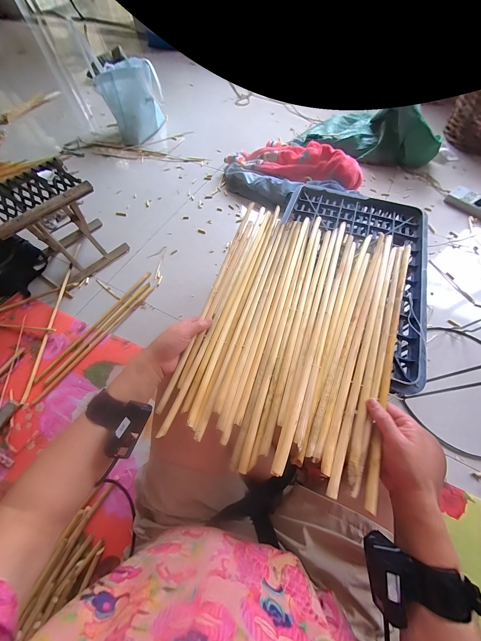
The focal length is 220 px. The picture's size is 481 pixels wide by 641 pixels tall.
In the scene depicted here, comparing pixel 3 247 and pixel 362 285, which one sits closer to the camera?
pixel 362 285

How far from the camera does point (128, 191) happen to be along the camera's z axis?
40.19 inches

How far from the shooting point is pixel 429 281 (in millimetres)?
794

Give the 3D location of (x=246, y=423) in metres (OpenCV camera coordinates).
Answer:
(0.009, 0.152, 0.317)

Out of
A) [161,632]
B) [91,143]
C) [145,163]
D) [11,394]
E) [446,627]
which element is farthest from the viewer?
[91,143]

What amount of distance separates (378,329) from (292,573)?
362mm

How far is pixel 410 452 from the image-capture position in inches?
10.61

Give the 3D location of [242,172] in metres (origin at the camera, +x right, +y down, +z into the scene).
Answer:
(0.008, -0.659, 0.961)

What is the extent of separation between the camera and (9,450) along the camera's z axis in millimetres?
538

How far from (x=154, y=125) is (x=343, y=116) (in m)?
1.070

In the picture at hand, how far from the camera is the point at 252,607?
21.6 cm

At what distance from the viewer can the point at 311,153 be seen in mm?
945

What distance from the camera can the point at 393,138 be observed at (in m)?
1.001

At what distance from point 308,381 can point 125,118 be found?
160.2 cm

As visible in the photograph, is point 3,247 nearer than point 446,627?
No

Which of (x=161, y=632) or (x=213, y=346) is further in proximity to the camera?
(x=213, y=346)

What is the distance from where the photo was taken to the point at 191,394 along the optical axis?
1.119 ft

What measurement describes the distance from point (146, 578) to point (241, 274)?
428mm

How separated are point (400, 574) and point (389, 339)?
0.942ft

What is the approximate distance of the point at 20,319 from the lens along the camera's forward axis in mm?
702

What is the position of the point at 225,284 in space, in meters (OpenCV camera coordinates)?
(-0.029, -0.070, 0.419)

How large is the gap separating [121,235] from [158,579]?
1.006m

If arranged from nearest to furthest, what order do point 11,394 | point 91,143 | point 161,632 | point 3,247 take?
point 161,632
point 11,394
point 3,247
point 91,143
